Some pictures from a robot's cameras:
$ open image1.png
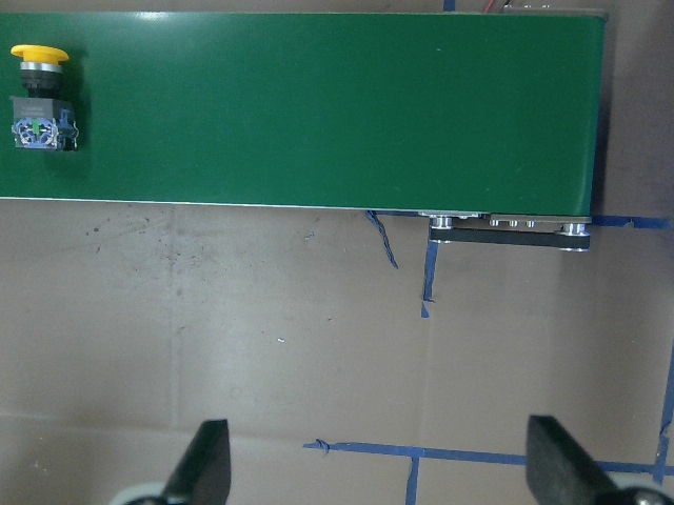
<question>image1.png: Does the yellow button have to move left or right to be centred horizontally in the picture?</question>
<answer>Right</answer>
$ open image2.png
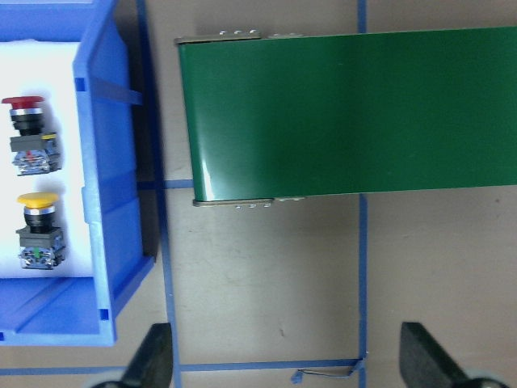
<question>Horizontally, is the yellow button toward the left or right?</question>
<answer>Left</answer>
